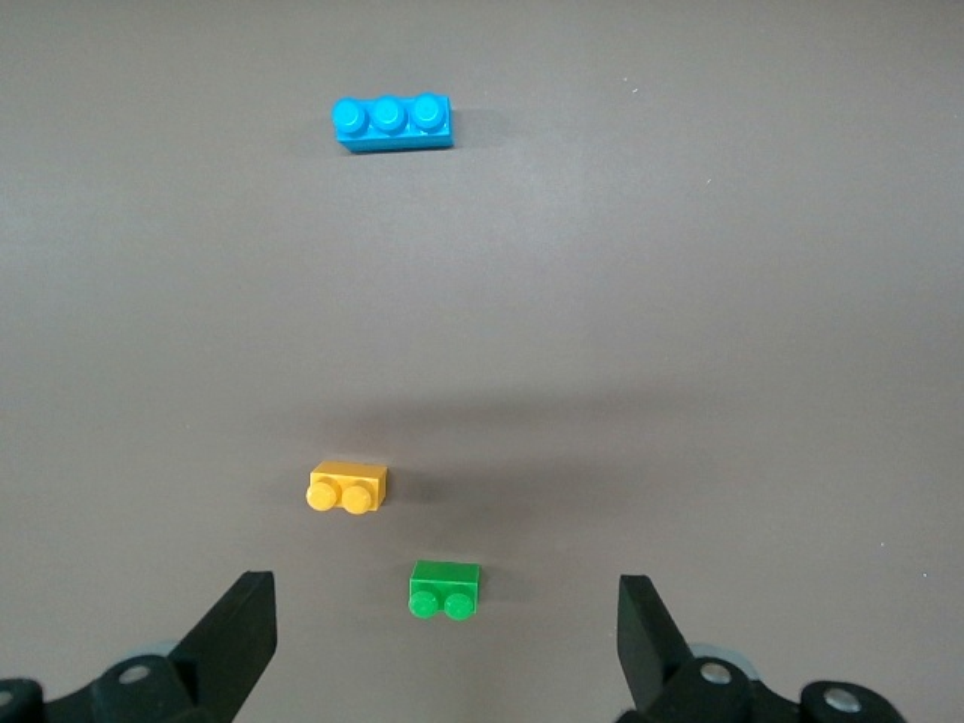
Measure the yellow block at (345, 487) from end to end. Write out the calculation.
Real size ~ 6.5 cm
Edges: (310, 483), (385, 492)
Size in the image = sqrt((385 - 310)**2 + (492 - 483)**2) = 76 px
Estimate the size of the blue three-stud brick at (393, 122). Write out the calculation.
Real size ~ 9.2 cm
Edges: (335, 126), (451, 119)
Size in the image = sqrt((451 - 335)**2 + (126 - 119)**2) = 116 px
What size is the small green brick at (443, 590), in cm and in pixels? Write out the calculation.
Real size ~ 6.2 cm
Edges: (409, 588), (477, 592)
Size in the image = sqrt((477 - 409)**2 + (592 - 588)**2) = 68 px
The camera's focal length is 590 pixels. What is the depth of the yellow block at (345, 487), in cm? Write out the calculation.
Depth = focal length * real size / size in the image = 590 * 6.5 / 76 = 50.5 cm
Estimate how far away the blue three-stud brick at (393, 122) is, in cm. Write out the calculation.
Depth = focal length * real size / size in the image = 590 * 9.2 / 116 = 46.8 cm
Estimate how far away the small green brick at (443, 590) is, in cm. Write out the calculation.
Depth = focal length * real size / size in the image = 590 * 6.2 / 68 = 53.8 cm
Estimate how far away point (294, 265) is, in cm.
53.0
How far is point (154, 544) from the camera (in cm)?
57.6
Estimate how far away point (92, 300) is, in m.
0.540
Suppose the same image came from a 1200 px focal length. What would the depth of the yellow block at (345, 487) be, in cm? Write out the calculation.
Depth = focal length * real size / size in the image = 1200 * 6.5 / 76 = 102.6 cm
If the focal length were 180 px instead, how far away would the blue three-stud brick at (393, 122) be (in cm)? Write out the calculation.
Depth = focal length * real size / size in the image = 180 * 9.2 / 116 = 14.3 cm
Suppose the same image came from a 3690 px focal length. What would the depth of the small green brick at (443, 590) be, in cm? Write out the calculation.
Depth = focal length * real size / size in the image = 3690 * 6.2 / 68 = 336.4 cm
